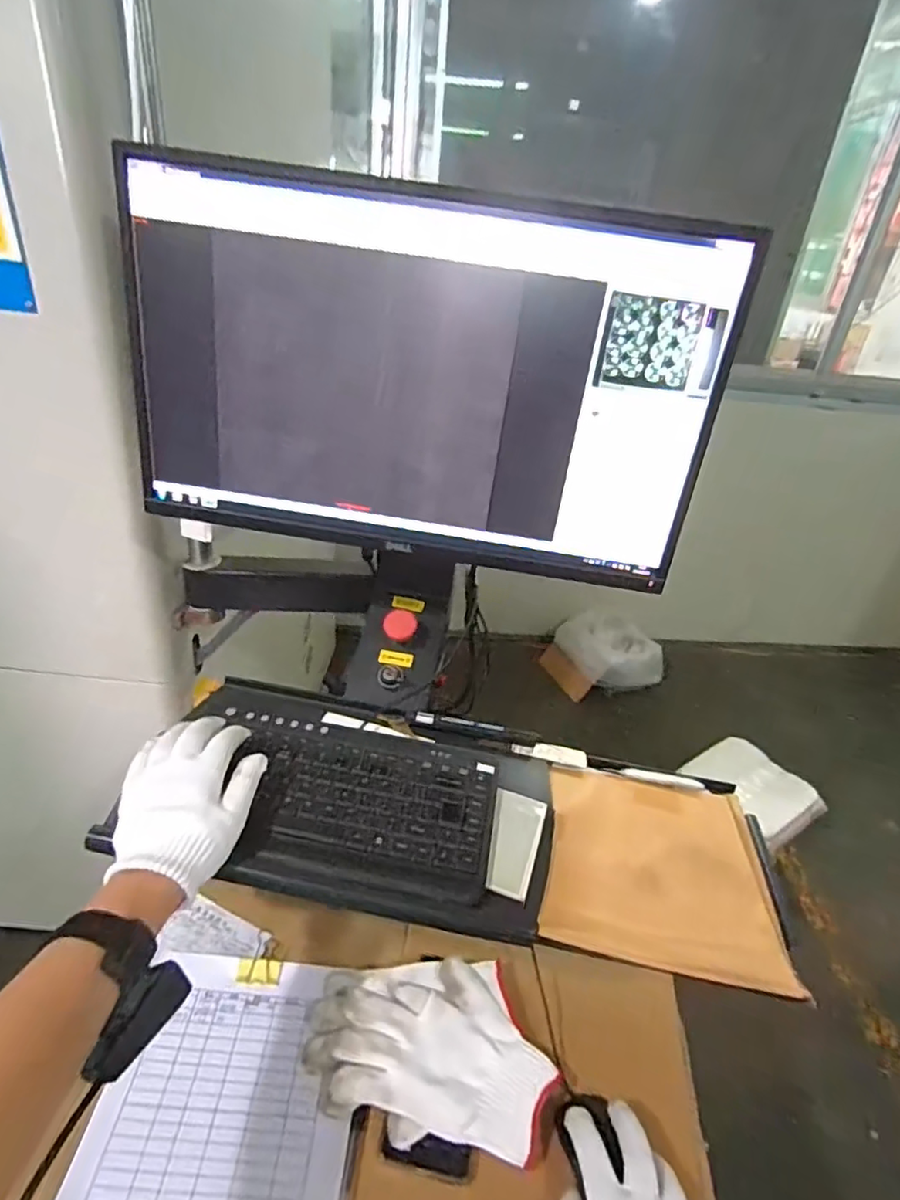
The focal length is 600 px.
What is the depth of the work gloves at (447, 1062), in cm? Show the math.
Endpoints: (305, 1062), (555, 1064)
True size ~ 22.8 cm
Apparent size = sqrt((555 - 305)**2 + (1064 - 1062)**2) = 250 px
Depth = focal length * true size / apparent size = 600 * 22.8 / 250 = 54.7 cm
